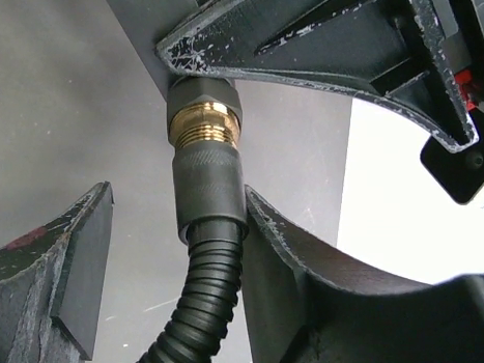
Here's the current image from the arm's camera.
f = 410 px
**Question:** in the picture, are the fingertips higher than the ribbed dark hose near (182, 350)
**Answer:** Yes

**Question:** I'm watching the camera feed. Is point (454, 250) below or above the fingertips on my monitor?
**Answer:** Below

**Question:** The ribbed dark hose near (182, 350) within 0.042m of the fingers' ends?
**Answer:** No

